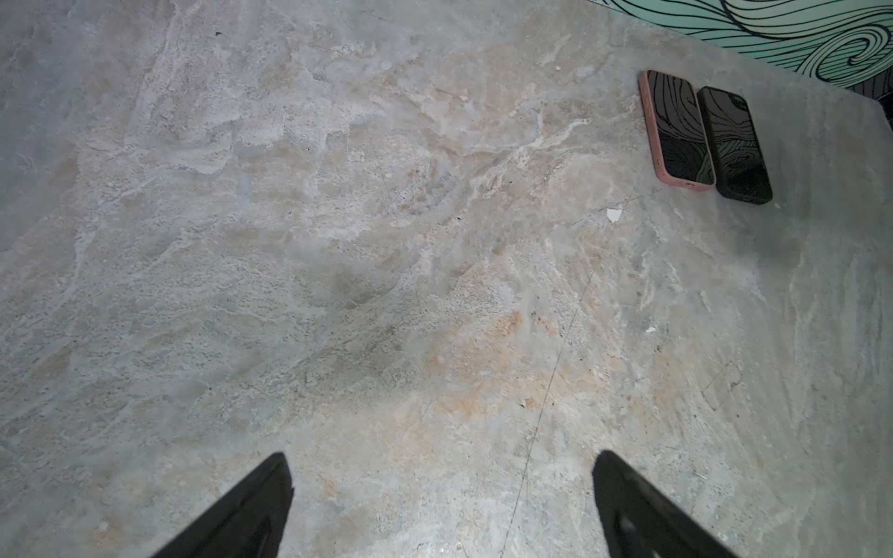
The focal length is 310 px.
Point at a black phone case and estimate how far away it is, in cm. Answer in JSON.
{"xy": [749, 189], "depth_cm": 36.7}
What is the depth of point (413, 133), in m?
0.294
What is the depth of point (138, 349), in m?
0.199
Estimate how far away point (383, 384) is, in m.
0.226
